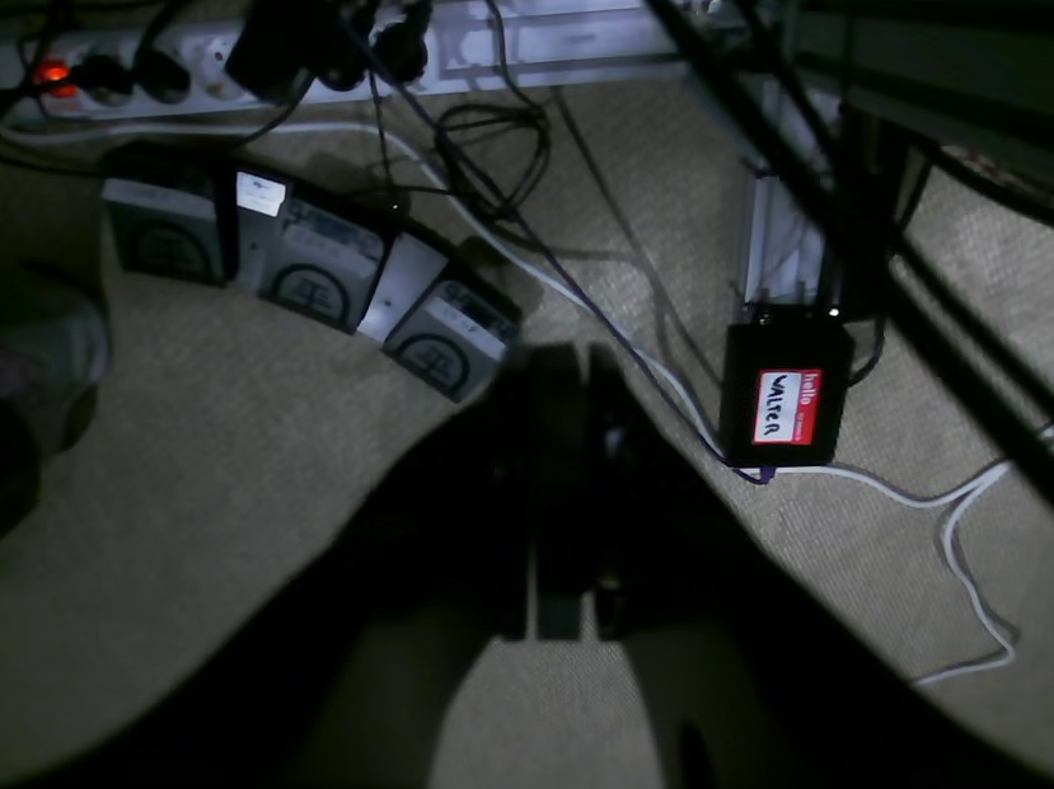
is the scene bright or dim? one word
Dim
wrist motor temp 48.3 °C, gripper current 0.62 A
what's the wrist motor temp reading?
48.3 °C
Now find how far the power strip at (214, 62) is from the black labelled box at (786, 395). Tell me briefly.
It comes to 500 mm.
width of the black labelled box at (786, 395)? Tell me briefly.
Maybe 103 mm.
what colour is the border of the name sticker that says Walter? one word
Red
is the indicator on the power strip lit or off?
It's lit.
